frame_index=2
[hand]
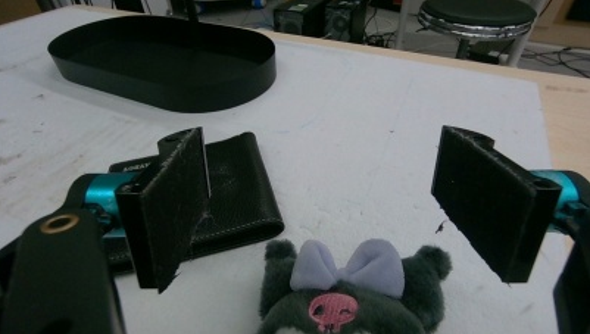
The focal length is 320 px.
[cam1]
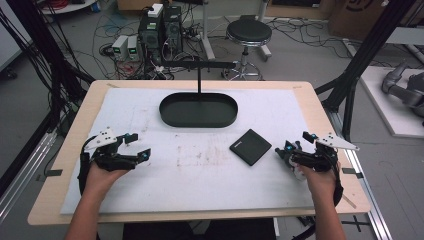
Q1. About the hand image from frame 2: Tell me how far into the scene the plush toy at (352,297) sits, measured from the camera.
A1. 12.6 cm

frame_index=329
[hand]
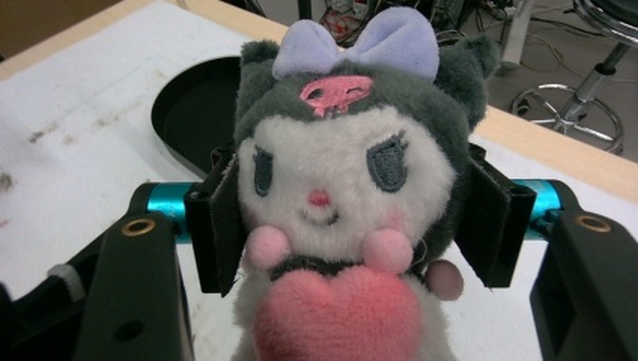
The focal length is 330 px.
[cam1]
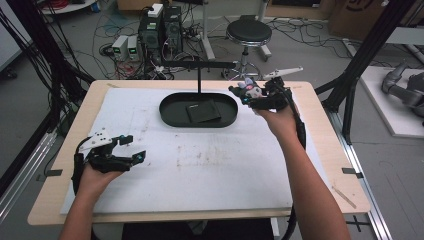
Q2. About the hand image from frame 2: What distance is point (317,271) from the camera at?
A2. 13.7 cm

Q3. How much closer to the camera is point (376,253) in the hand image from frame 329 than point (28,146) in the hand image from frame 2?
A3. 20.0 cm

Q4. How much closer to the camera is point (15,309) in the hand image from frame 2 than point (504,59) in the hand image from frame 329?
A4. 134.7 cm

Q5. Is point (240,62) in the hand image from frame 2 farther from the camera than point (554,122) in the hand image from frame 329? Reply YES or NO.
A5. NO

